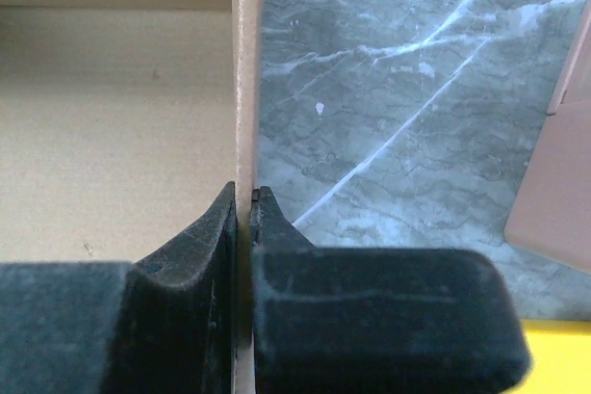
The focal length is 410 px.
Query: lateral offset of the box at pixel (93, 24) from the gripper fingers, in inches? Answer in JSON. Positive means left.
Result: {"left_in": 2.9}
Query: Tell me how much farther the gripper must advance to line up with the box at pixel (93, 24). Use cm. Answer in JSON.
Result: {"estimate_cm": 7.3}
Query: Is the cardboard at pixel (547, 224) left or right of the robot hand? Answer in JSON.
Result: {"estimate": "right"}
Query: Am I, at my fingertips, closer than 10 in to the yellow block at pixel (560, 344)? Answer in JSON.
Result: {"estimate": true}
